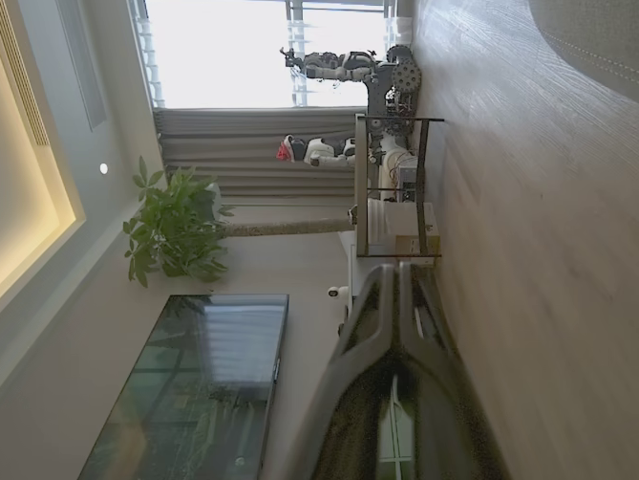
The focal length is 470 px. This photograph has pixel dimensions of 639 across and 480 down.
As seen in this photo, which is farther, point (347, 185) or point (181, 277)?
point (347, 185)

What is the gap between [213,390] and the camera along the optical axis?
241.1 cm

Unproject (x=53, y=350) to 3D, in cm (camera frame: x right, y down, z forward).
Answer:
(-146.1, 60.6, 293.0)

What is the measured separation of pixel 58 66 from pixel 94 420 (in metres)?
2.38

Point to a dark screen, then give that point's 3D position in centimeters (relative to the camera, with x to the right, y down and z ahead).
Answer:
[194, 388], at (-58.2, 70.3, 243.9)

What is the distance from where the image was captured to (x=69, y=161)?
3.55 meters

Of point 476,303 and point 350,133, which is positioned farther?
point 350,133

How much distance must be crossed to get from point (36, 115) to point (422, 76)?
247.7 cm

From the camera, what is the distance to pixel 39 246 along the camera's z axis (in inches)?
133.32

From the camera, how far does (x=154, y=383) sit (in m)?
2.50

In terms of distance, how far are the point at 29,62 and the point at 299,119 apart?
1.75m

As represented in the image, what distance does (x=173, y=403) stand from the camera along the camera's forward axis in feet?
7.82

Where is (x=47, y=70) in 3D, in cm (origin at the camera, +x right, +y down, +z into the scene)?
(-180.3, -114.0, 335.3)

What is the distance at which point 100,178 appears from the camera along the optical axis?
390.9 cm

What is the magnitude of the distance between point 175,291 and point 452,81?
2.13m

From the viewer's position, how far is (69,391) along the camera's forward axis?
2.66m

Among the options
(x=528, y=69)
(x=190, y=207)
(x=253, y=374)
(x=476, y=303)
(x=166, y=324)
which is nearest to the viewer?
(x=528, y=69)

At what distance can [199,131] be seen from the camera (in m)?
3.85
